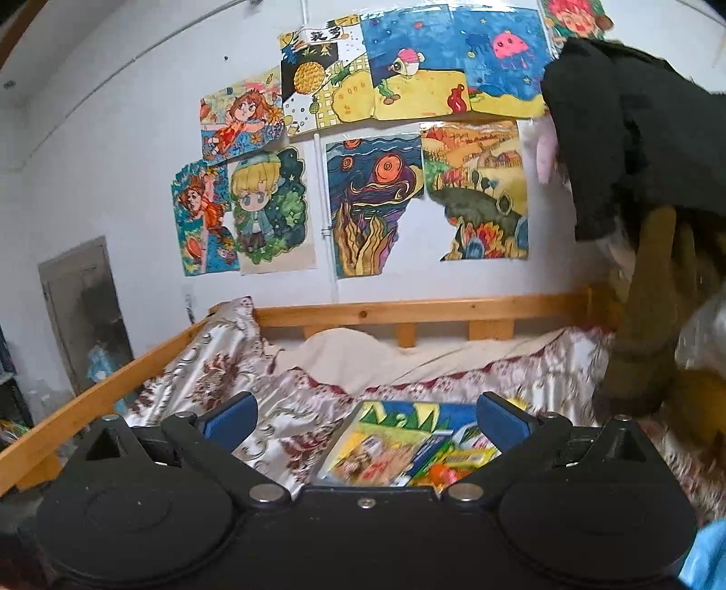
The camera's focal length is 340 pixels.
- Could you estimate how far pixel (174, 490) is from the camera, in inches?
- About 1.9 inches.
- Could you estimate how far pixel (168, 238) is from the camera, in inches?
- About 40.5 inches.
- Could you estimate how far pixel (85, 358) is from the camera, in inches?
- About 51.8 inches.
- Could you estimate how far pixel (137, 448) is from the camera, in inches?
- About 2.4 inches.
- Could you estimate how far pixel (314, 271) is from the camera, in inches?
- About 37.4 inches.
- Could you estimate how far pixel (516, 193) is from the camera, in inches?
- About 30.2 inches.
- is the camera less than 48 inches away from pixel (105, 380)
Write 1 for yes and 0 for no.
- 1
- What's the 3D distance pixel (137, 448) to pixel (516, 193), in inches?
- About 35.2 inches.
